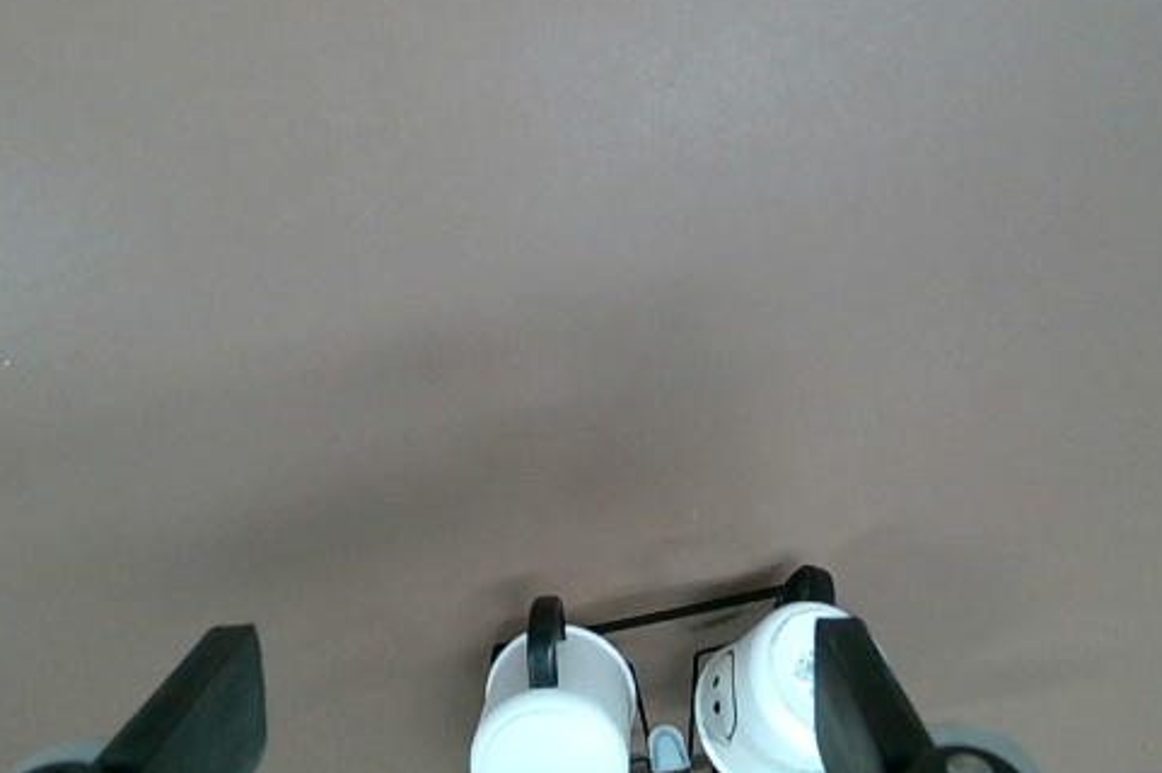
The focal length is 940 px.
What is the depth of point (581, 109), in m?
0.570
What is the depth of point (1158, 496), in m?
0.600
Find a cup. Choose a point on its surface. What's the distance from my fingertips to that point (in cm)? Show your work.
Where the fingertips would meet: at (541, 636), depth ≈ 16.4 cm
Cup: at (552, 740), depth ≈ 47.9 cm
Ahead = object depth − fingertip depth = 47.9 − 16.4 = 31.5 cm
Right of the fingertips ≈ -1.5 cm
Down from the fingertips ≈ 16.9 cm
Total distance = √(ahead² + right² + down²) = √(31.5² + (-1.5)² + 16.9²) = 35.8 cm
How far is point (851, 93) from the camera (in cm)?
56.7
